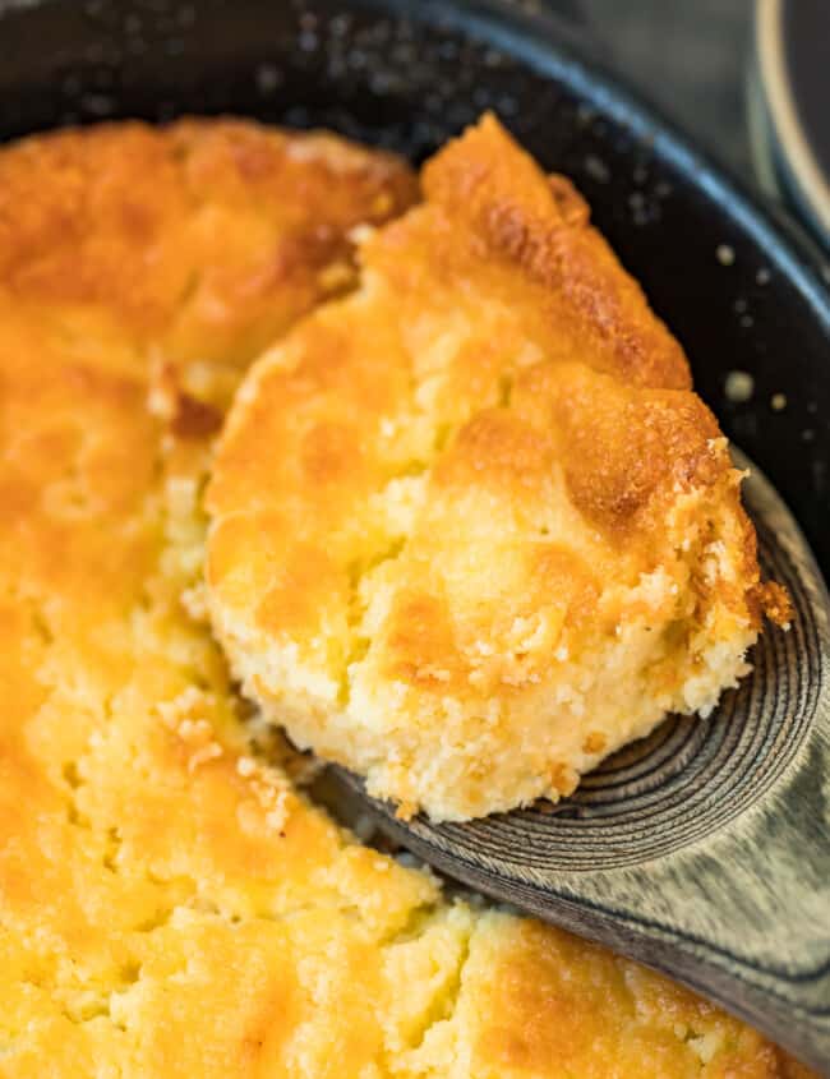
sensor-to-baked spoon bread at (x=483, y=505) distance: 236 millimetres.
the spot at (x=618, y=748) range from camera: 233 millimetres.
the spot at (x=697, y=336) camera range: 263 millimetres.
